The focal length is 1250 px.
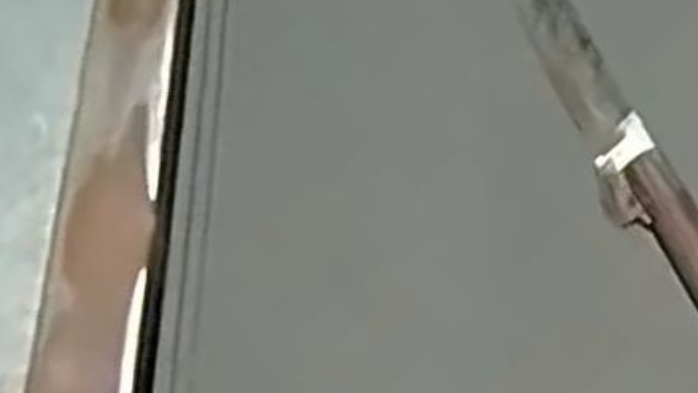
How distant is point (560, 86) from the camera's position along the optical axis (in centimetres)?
54.6

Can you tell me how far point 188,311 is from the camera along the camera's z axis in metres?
0.487

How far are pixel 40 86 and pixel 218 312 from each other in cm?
22.3

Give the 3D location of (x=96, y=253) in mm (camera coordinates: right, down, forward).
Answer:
(-95, 22, 485)

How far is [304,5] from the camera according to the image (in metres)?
0.576

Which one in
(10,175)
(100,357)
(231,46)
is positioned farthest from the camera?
(10,175)

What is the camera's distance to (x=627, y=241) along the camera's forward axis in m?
0.505

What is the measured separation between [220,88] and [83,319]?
0.408 feet

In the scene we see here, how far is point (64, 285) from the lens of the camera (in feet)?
1.575

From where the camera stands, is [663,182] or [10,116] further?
[10,116]

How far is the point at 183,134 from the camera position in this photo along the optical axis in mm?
532

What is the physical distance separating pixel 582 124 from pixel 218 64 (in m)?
0.161

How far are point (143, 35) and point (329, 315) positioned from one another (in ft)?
0.505

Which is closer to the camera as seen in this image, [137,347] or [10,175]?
[137,347]

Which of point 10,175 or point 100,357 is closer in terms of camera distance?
point 100,357

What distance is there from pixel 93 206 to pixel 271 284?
75 mm

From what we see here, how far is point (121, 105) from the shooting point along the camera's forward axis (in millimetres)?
531

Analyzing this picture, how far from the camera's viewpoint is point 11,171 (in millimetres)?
624

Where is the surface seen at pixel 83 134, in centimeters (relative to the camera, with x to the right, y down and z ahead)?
(-10.8, -2.5, 52.7)

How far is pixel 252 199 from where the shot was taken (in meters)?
0.515

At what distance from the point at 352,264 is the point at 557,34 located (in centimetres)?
15.1

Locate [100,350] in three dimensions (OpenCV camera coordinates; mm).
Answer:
(-89, 56, 466)

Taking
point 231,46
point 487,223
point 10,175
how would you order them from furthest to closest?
point 10,175
point 231,46
point 487,223
